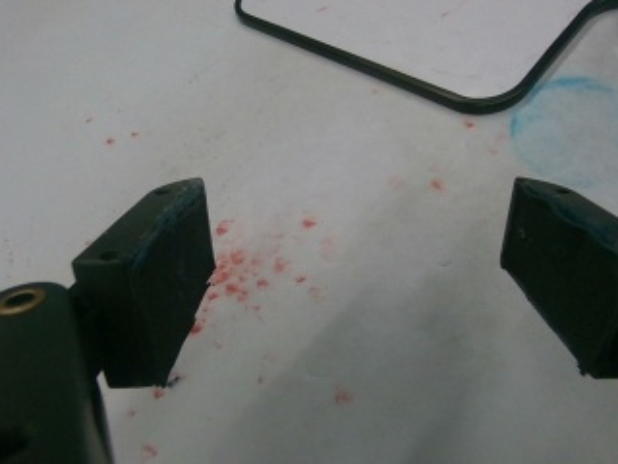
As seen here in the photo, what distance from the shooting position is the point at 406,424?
10.7 centimetres

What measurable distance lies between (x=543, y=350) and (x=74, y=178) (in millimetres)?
193

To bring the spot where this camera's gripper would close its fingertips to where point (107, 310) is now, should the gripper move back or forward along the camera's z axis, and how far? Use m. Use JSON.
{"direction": "back", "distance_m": 0.033}

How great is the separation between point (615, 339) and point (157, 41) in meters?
0.24

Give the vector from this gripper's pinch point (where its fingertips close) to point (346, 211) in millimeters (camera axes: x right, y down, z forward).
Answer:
(1, -2, 38)

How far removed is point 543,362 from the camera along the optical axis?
0.10 m

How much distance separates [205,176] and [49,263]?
6.9 cm

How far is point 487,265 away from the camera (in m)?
0.12

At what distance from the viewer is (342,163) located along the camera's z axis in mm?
156

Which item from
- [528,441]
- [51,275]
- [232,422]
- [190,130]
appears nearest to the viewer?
[528,441]

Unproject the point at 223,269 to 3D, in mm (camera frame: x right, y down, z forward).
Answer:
(-29, 13, 146)

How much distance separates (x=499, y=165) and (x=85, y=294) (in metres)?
0.12

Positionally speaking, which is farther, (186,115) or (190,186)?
(186,115)

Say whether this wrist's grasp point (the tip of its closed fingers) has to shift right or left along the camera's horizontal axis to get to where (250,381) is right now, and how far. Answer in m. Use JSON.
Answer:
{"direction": "left", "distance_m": 0.029}

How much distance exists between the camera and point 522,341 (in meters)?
0.11

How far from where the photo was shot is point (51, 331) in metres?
0.07

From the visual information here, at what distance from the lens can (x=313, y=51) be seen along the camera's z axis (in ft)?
0.63

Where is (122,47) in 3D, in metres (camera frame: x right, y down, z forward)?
(-0.102, -0.102, 0.237)

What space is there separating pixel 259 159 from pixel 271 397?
0.295 ft

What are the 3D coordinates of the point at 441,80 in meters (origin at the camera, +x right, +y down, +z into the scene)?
(0.052, -0.059, 0.159)

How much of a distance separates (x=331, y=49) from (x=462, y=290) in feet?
0.40

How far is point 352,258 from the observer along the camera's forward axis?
0.444 ft

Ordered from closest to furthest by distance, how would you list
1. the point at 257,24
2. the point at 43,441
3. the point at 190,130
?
the point at 43,441
the point at 190,130
the point at 257,24

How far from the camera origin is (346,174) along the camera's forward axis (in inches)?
6.00

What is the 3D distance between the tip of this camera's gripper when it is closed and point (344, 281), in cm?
3.2

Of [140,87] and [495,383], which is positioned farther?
[140,87]

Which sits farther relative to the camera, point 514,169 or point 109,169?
point 109,169
